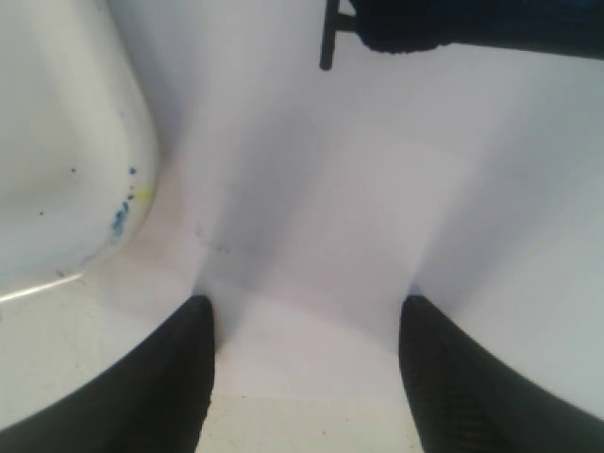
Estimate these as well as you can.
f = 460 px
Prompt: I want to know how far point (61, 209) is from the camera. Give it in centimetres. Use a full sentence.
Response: The picture puts point (61, 209) at a depth of 11.2 cm.

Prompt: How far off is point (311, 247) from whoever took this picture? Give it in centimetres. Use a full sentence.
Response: Along the camera's viewing axis, point (311, 247) is 11.7 cm out.

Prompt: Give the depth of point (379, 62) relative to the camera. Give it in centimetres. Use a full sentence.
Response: The distance between the lens and point (379, 62) is 10.4 cm.

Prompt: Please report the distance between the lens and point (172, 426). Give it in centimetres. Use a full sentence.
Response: From the viewpoint of this photo, point (172, 426) is 8.7 cm away.

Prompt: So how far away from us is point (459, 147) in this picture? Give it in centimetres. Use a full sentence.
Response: Point (459, 147) sits 10.9 cm from the camera.

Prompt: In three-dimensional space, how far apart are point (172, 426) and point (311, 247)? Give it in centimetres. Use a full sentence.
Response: The 3D distance between point (172, 426) and point (311, 247) comes to 5.1 cm.

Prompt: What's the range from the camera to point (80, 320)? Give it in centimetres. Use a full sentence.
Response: Point (80, 320) appears at a camera distance of 12.5 cm.

